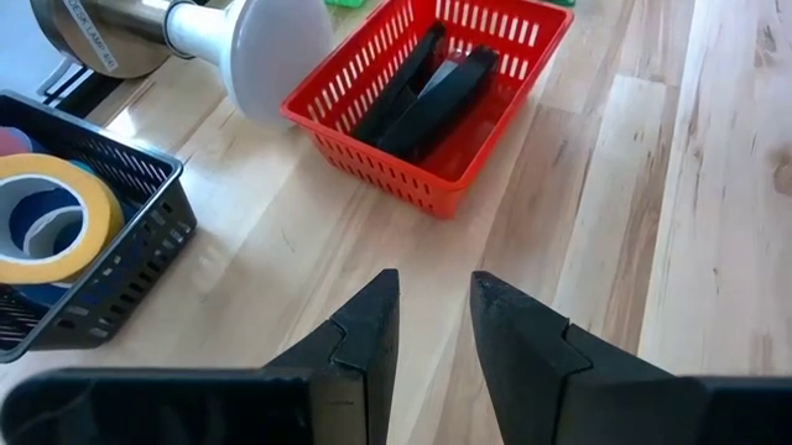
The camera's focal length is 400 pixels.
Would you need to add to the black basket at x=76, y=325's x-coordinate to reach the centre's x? yes
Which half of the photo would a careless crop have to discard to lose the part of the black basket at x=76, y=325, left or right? left
